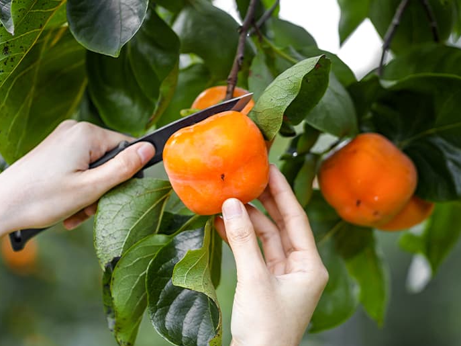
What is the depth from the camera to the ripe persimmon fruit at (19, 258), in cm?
244.3
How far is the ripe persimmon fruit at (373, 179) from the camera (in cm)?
70.3
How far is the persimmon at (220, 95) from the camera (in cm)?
66.9
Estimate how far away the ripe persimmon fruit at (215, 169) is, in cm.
54.7
